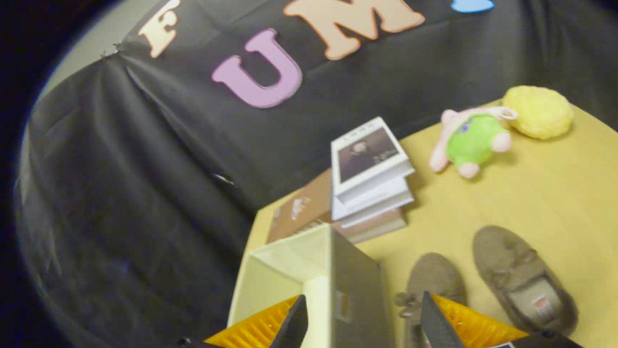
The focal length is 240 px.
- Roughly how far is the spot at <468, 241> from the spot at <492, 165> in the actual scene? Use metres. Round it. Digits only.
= 0.23
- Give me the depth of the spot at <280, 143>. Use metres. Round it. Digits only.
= 0.99
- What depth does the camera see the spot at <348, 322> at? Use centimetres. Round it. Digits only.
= 20
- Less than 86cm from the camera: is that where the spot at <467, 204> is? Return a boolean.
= true
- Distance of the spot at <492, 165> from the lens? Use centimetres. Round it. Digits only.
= 40
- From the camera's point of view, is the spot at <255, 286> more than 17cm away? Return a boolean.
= true
